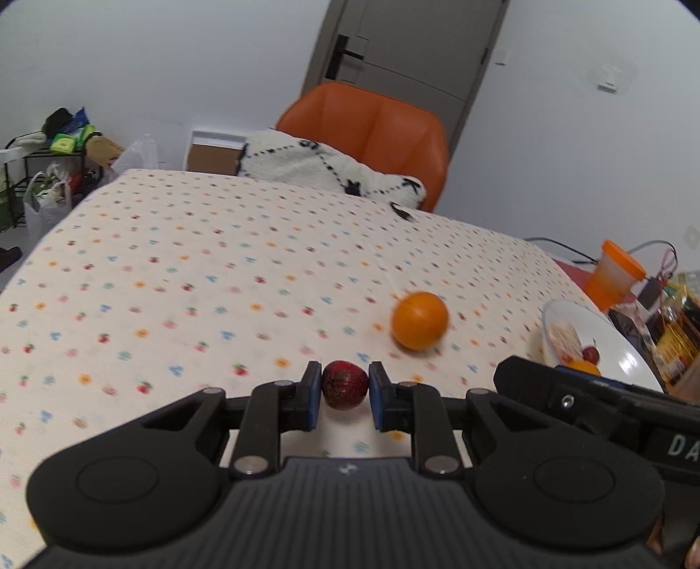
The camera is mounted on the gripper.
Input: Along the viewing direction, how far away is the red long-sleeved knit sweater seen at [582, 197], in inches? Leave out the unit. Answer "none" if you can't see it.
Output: none
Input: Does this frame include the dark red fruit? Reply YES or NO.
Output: YES.
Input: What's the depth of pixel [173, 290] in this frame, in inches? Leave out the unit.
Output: 8.2
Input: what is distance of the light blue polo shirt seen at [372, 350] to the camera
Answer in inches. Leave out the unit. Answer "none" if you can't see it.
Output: none
